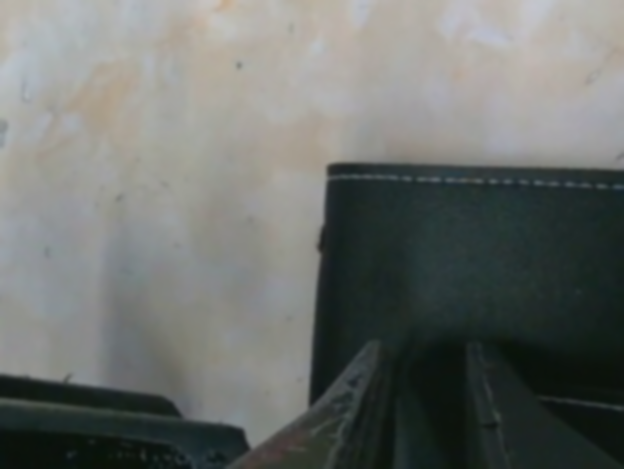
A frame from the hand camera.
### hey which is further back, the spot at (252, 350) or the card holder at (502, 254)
The spot at (252, 350) is further.

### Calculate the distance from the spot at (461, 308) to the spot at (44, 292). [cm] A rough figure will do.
Close to 13 cm.

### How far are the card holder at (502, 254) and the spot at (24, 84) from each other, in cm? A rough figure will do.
15 cm

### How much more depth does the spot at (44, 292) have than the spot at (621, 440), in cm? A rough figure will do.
I'd say 9 cm.

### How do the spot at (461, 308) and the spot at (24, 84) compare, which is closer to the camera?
The spot at (461, 308) is closer.

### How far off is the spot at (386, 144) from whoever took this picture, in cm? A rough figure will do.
The depth is 18 cm.

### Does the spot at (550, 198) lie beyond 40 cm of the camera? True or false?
false

